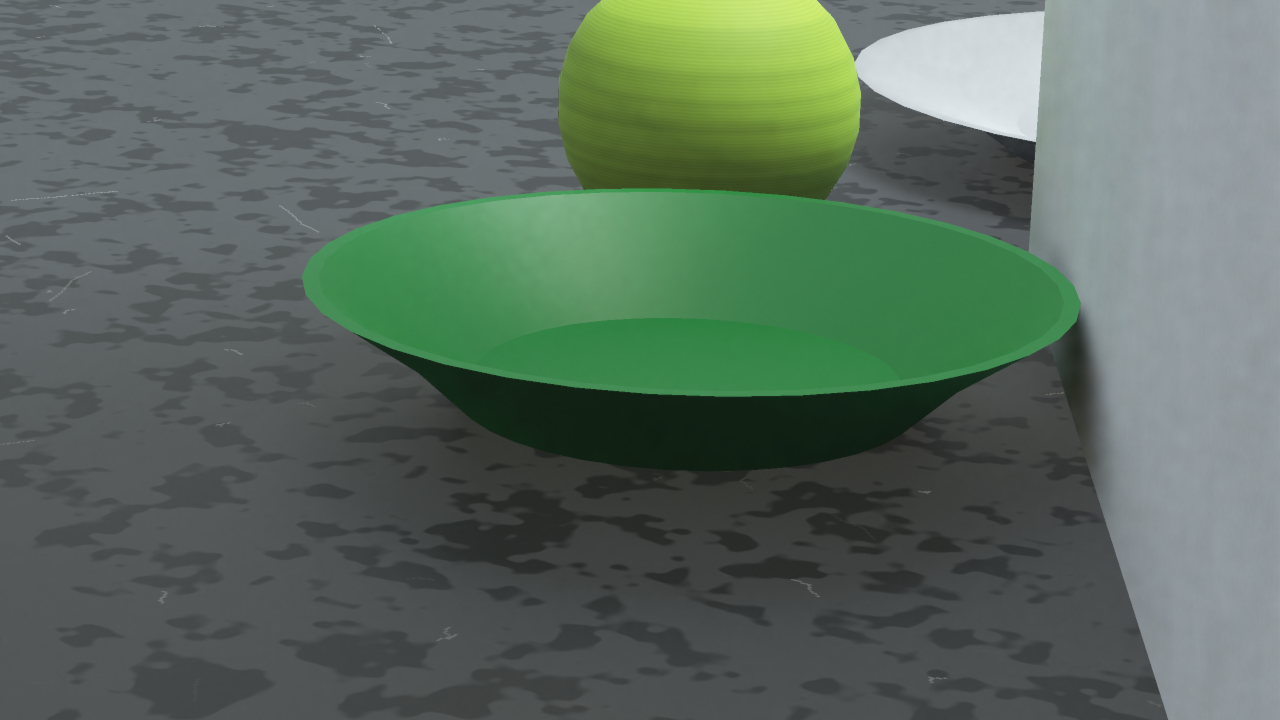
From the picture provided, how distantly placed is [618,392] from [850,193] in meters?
0.239

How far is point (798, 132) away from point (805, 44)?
0.061ft

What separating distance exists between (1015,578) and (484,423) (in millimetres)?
108

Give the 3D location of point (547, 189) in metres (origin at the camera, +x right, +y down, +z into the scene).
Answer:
(-0.021, -0.039, 0.763)

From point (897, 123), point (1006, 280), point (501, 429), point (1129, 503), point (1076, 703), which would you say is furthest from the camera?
point (897, 123)

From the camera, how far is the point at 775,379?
0.611 metres

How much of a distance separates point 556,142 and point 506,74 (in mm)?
81

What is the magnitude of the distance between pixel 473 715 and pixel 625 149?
9.62 inches

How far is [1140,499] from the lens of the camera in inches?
20.09

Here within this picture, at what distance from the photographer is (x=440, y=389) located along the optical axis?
58.5 centimetres

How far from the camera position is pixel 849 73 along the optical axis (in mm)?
703

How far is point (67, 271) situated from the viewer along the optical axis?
2.241 ft

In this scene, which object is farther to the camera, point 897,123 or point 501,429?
point 897,123

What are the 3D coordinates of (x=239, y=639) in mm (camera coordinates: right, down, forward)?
(-59, 41, 490)

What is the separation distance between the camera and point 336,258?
616mm

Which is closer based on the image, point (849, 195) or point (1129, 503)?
point (1129, 503)

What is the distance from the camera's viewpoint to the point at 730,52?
684mm

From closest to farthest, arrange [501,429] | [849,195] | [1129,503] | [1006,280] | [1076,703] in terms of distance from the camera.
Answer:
[1076,703] → [1129,503] → [501,429] → [1006,280] → [849,195]

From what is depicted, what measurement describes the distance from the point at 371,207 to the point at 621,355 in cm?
13.6

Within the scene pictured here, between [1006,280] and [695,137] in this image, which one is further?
[695,137]

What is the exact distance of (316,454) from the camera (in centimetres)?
57.4

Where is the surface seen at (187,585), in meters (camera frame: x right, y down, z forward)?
(-0.070, 0.035, 0.511)

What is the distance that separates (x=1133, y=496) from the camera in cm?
51.9
